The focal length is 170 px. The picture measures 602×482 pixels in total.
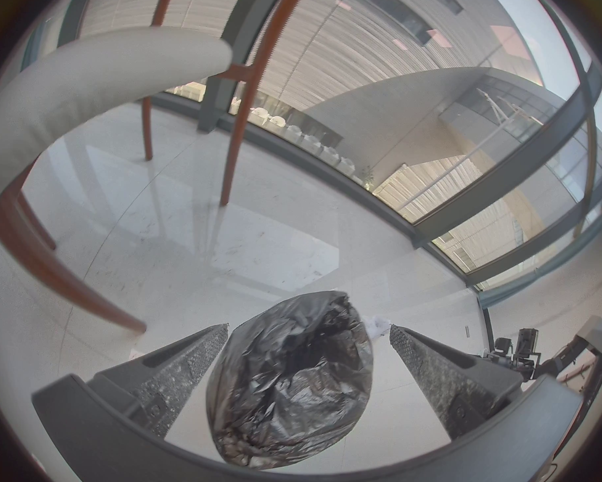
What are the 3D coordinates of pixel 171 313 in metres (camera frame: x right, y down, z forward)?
(-0.301, 0.165, 0.322)

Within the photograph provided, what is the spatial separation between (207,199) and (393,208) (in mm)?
1104

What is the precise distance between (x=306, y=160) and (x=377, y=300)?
2.420 feet

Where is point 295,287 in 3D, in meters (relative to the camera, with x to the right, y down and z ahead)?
(-0.016, 0.146, 0.526)

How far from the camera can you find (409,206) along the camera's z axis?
1050mm

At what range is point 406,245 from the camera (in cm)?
107.5

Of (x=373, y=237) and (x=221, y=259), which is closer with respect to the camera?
(x=221, y=259)

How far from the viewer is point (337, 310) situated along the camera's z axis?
0.260 m

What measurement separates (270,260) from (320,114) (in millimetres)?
698

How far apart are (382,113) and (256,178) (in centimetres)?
65.4

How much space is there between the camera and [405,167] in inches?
33.03

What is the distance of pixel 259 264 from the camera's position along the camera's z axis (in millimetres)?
503

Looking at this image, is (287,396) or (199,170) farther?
(199,170)

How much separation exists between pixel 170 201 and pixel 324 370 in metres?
0.578

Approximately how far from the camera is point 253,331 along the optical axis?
0.183 m

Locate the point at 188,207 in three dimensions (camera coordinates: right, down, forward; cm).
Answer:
(-34.1, -10.4, 46.4)

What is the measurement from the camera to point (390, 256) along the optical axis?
2.948 ft

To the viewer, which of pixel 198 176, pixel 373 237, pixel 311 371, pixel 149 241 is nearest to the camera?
pixel 311 371

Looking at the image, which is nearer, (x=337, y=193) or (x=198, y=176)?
(x=198, y=176)

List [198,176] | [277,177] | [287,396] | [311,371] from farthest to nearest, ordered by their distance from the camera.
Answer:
[277,177] > [198,176] > [311,371] > [287,396]

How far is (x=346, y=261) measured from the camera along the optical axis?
695 mm

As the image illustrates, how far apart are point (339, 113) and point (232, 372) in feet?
3.078

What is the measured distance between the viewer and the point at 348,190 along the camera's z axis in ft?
2.994
